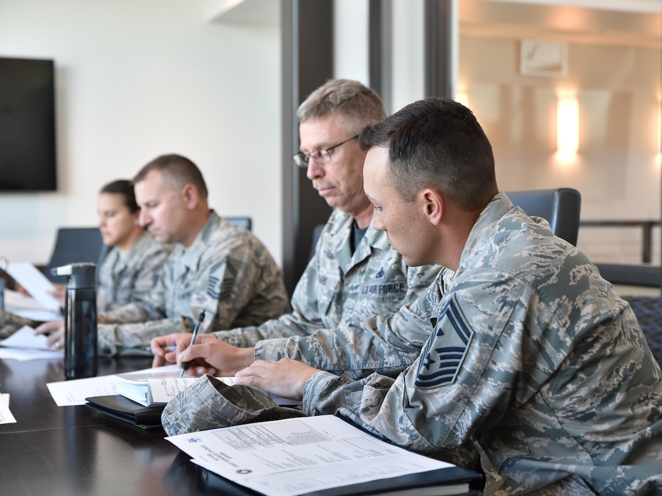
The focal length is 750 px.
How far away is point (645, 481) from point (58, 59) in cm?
492

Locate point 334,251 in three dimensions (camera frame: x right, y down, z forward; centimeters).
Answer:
(1, 1, 199)

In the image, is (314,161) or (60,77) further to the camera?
(60,77)

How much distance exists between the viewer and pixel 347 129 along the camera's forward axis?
197cm

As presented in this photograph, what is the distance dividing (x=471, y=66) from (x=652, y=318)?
4.92 feet

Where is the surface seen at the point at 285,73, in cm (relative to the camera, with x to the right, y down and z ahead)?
(-23, -87, 370)

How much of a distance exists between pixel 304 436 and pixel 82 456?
0.32 meters

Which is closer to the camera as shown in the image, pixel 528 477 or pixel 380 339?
pixel 528 477

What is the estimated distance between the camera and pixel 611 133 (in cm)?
328

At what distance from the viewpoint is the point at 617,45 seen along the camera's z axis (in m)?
3.18

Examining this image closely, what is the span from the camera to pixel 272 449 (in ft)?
3.17

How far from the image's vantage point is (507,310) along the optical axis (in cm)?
99

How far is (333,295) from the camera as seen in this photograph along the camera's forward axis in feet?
6.41

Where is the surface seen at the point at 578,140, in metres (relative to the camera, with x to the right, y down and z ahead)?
(1.12, -0.49, 3.37)

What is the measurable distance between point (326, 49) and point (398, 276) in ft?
7.17

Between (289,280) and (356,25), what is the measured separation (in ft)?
4.22

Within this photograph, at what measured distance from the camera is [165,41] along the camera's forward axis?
5.32 metres

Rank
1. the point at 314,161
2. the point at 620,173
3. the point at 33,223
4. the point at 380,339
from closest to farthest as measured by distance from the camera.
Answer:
1. the point at 380,339
2. the point at 314,161
3. the point at 620,173
4. the point at 33,223

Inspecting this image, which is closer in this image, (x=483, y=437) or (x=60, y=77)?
(x=483, y=437)

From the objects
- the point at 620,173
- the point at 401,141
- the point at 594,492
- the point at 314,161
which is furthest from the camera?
the point at 620,173

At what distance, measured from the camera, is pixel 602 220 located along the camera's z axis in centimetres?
327

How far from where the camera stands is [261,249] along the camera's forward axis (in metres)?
2.40

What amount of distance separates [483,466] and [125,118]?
15.3 feet
